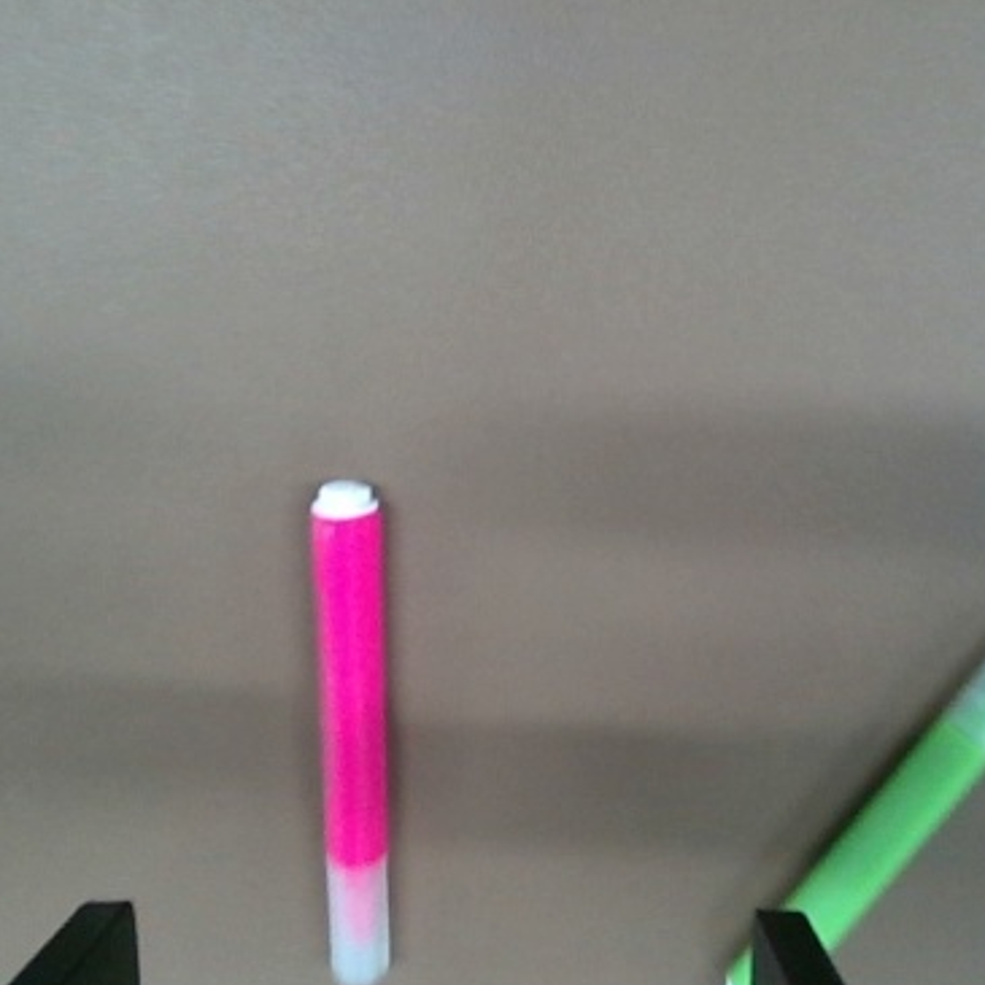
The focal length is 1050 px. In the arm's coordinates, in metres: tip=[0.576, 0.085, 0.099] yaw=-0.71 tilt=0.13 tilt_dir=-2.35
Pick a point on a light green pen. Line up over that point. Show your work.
Light green pen: pixel (910, 808)
Where the gripper would land: (481, 694)
Gap right in the image ≈ 0.108 m
Gap up in the image ≈ -0.029 m
Image right, in the arm's axes = (cos(yaw), sin(yaw)) = (cos(-0.71), sin(-0.71)) = (0.758, -0.652)
Image up, in the arm's axes = (-sin(yaw), cos(yaw)) = (0.652, 0.758)
Move = gap right × image right + gap up × image up = 0.108 × (0.758, -0.652) + (-0.029) × (0.652, 0.758) = (0.063, -0.092) m
New position = tip + move = (0.576, 0.085) + (0.063, -0.092) = (0.639, -0.007) m
Length of the move = √(0.063² + (-0.092)²) = 0.112 m
Lined up already (within 0.02 m)? 0.112 ≥ 0.02, so no
